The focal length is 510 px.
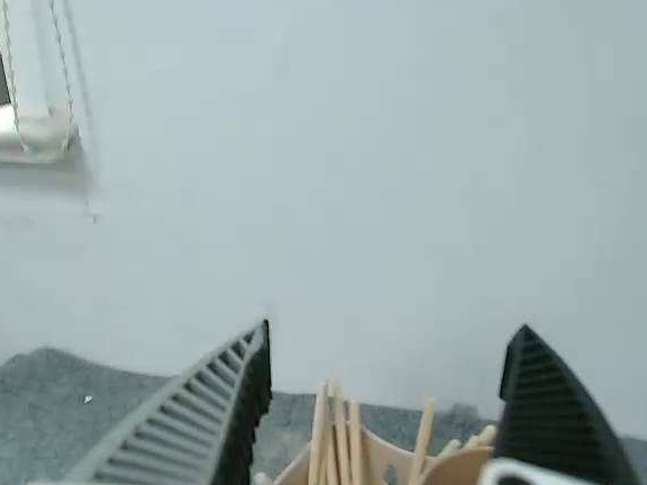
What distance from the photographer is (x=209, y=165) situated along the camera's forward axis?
46.0 cm

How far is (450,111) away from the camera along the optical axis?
394mm

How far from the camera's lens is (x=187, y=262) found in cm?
51.8

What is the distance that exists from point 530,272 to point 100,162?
40.6 cm

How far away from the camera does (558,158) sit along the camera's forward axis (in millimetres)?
397

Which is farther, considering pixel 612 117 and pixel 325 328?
pixel 325 328

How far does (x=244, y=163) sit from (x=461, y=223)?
0.646 feet

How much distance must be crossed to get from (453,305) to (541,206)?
12.3 centimetres

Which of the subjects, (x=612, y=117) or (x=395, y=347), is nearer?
(x=612, y=117)

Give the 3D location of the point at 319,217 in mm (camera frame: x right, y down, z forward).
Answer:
(-4, -23, 463)

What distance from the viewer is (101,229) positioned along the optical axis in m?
0.517

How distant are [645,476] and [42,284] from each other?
61.9 cm

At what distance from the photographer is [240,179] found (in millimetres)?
460

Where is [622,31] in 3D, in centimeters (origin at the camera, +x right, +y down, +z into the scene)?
(20.1, -14.1, 34.5)

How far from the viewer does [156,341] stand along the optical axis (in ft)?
1.889

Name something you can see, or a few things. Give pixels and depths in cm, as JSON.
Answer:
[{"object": "plain white wall", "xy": [393, 175], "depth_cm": 43.0}]

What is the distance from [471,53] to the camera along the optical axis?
370mm
